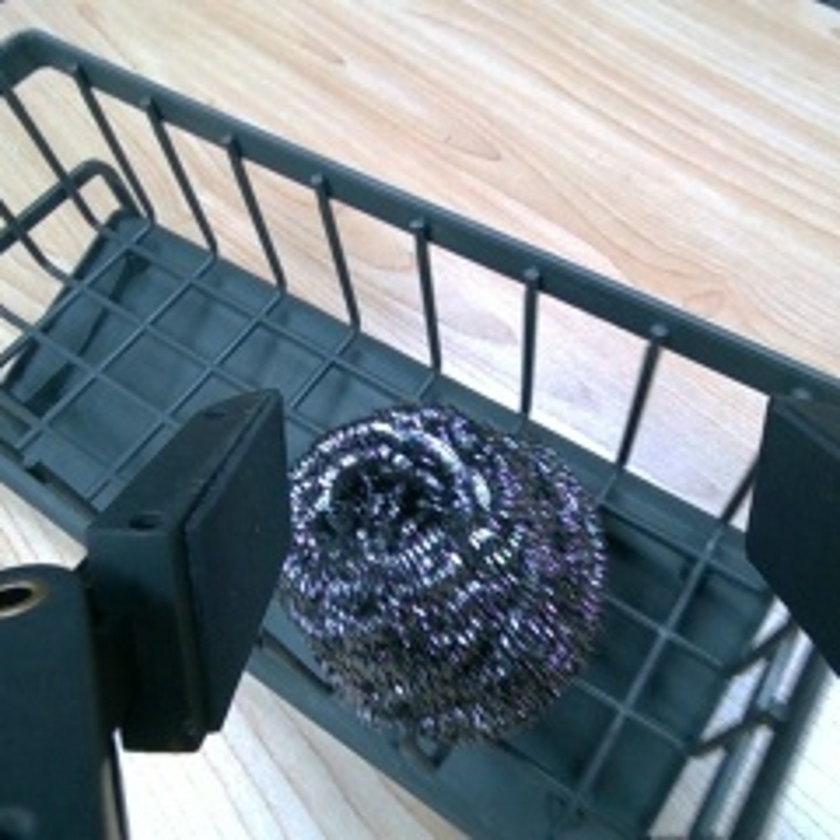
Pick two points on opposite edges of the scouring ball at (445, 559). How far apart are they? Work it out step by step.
Physical span ≈ 5.4 cm
Endpoints: (427, 735), (460, 415)
Span in the image = √((460 − 427)² + (735 − 415)²) = 322 px
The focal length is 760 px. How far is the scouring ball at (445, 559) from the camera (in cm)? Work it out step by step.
Distance = focal length × physical span ÷ span in the image = 760 × 5.4 ÷ 322 = 12.7 cm
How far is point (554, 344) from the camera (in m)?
0.260
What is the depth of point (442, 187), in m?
0.302
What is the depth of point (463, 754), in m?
0.178
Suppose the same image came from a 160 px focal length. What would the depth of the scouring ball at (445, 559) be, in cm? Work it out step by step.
Distance = focal length × physical span ÷ span in the image = 160 × 5.4 ÷ 322 = 2.7 cm
